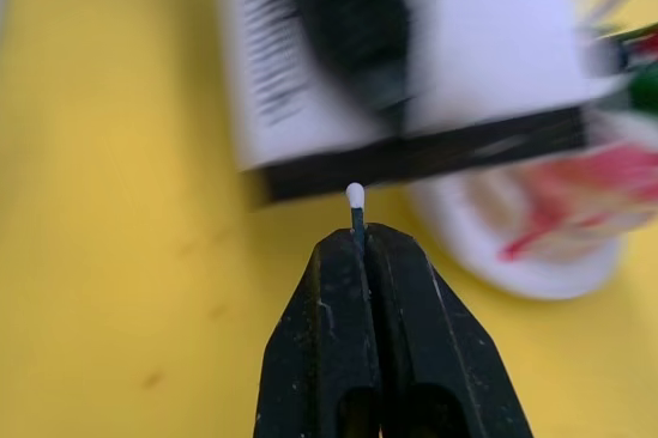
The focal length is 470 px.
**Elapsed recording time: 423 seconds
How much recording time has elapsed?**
The elapsed recording time is 423 seconds.

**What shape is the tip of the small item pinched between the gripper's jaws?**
Rounded, like a small bulb

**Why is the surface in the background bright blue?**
The background surface is yellow, not blue.

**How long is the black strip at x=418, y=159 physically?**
Approximately 8.2 centimetres.

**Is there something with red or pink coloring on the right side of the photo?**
Yes, there is

